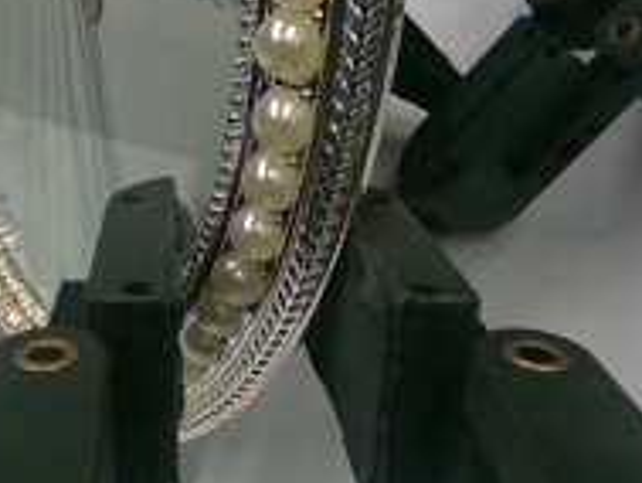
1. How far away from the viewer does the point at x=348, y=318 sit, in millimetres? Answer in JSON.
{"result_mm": 93}
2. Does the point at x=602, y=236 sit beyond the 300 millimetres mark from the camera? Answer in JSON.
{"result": false}
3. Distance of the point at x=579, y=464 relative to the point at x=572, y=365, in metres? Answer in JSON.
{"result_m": 0.016}
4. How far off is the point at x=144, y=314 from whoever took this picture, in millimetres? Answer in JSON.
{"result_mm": 79}
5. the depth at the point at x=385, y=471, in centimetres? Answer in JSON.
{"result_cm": 8.7}
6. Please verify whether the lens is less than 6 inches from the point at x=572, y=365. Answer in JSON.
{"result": true}
